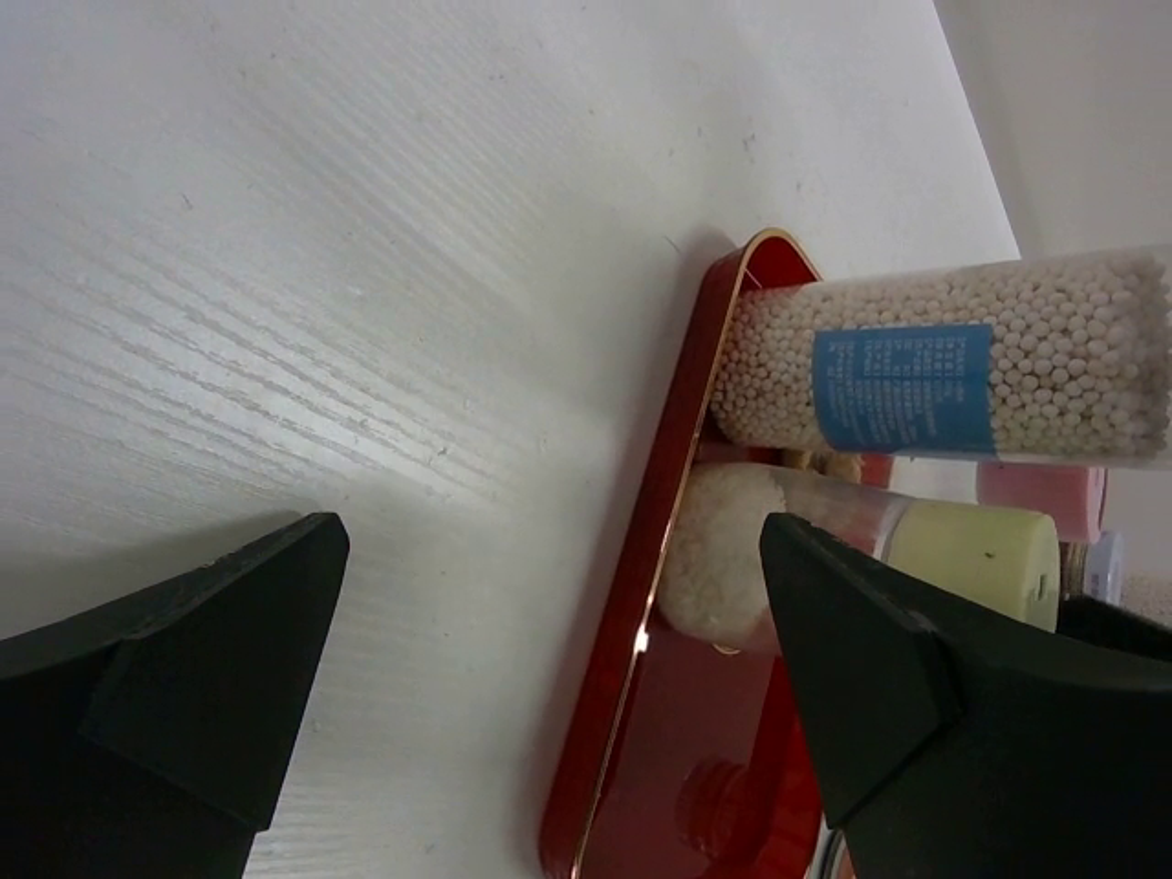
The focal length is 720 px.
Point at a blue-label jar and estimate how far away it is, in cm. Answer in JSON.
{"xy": [934, 356], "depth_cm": 19.8}
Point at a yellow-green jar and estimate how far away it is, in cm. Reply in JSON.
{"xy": [965, 555], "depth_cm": 17.8}
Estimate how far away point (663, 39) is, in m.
0.235
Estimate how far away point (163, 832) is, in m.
0.090
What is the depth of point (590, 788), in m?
0.195
